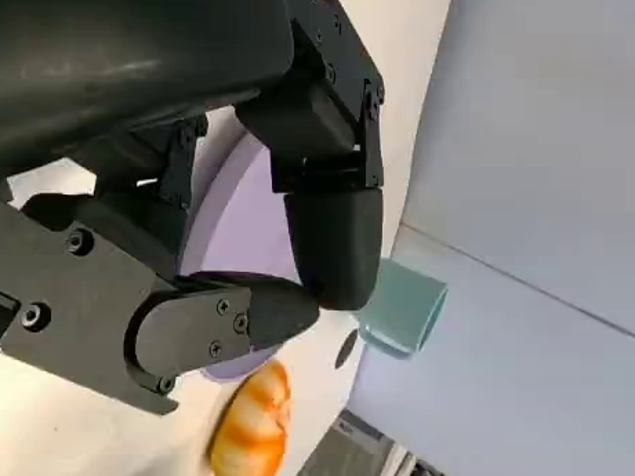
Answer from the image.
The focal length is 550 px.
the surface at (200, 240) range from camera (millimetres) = 262
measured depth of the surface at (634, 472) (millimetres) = 581
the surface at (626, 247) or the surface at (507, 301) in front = surface at (626, 247)
